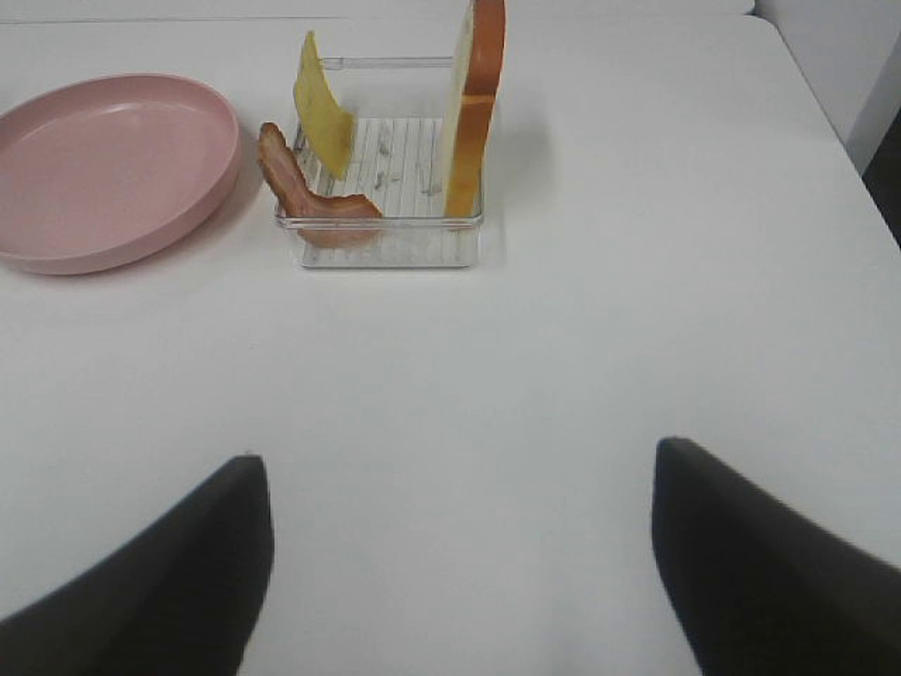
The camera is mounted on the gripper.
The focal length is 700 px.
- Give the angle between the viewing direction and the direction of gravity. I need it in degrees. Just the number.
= 37
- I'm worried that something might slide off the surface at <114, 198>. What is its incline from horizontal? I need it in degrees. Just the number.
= 1
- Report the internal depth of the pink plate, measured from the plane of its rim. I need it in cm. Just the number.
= 2.3
